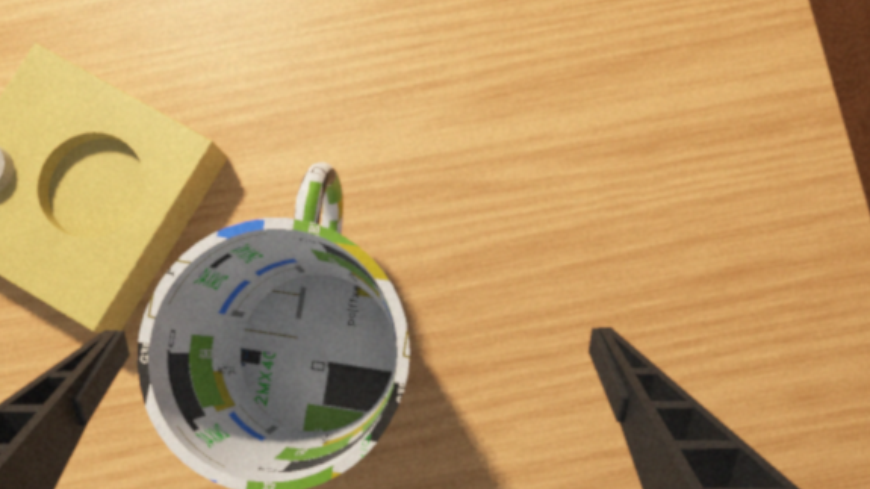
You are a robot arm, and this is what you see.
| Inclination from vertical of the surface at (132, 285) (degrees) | 1 |
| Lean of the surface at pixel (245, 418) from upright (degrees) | 4 |
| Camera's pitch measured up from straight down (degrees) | 9 |
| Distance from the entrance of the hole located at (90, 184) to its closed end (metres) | 0.010 |
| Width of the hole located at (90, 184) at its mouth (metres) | 0.052 |
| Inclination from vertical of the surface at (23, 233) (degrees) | 90 |
